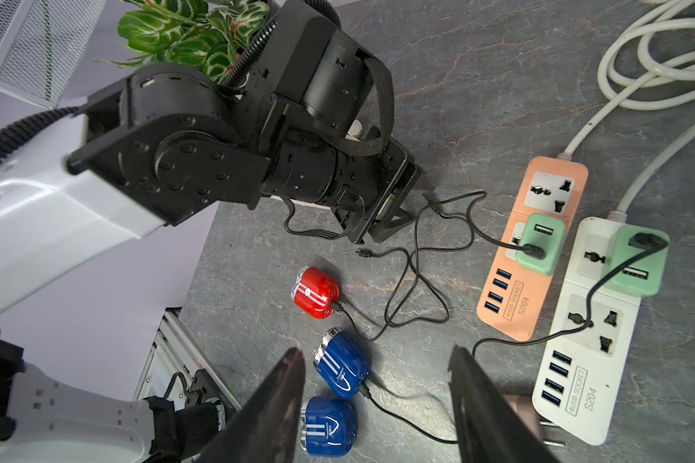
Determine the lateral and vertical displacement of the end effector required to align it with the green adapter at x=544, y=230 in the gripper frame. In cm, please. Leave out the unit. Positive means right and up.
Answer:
(14.0, -3.2)
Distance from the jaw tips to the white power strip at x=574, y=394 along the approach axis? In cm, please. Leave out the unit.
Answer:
7.1
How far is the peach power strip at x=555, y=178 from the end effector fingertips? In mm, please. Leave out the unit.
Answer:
245
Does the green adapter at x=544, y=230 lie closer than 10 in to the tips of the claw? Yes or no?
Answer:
yes
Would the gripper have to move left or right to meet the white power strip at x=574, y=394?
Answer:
right
